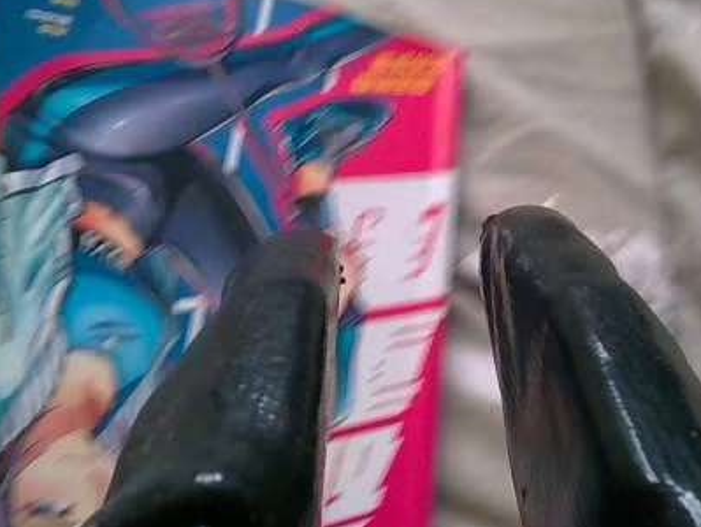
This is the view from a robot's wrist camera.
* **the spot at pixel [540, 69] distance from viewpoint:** 25.9 cm
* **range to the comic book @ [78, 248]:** 19.8 cm
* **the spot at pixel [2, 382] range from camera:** 18.2 cm
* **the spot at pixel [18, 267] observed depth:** 19.2 cm
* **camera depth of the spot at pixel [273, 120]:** 21.5 cm
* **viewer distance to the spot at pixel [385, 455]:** 18.8 cm
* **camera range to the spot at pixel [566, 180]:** 23.7 cm
